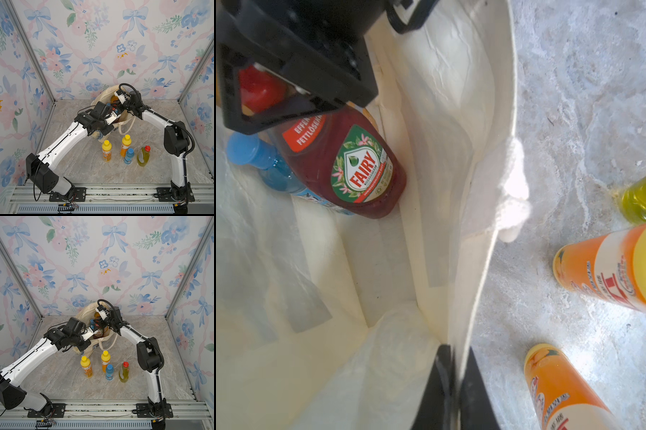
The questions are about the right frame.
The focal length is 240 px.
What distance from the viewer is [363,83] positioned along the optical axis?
0.14 metres

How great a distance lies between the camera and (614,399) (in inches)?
9.95

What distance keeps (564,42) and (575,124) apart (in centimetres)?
11.7

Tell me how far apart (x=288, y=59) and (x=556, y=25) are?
382 millimetres

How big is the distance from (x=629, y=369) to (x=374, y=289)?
32.6cm

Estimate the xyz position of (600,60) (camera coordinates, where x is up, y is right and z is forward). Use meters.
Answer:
(0.200, 0.235, 0.313)

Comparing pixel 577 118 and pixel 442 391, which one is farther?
pixel 577 118

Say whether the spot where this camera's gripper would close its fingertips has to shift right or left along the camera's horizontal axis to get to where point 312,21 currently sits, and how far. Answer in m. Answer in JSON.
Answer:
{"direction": "left", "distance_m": 0.065}

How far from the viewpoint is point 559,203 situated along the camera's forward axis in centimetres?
30.0

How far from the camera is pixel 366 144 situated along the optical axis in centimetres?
24.6

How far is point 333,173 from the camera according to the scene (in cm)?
22.9

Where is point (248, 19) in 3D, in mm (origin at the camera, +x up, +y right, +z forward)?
(72, -70, 104)

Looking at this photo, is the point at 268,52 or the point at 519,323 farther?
the point at 519,323

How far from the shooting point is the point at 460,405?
0.07 metres

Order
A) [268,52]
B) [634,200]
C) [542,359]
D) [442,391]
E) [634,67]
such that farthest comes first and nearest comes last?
1. [634,67]
2. [634,200]
3. [542,359]
4. [268,52]
5. [442,391]

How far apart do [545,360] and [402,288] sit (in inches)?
7.48

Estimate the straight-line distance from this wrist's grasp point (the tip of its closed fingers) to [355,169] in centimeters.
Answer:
19.1

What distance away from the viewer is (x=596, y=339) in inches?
10.48

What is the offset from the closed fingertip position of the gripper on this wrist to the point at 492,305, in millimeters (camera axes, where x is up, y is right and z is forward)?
(-58, 70, 209)

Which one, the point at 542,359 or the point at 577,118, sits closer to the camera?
the point at 542,359

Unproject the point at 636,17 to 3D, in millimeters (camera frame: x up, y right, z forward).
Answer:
(257, 286, 309)

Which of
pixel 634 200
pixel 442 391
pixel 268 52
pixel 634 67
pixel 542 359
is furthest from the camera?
pixel 634 67

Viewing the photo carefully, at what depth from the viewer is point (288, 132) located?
0.638 feet

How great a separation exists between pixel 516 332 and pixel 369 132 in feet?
0.91

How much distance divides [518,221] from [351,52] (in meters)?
0.12

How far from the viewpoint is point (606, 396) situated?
25.5 cm

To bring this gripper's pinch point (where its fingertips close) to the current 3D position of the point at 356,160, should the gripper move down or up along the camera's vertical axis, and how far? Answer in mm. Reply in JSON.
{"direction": "up", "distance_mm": 101}
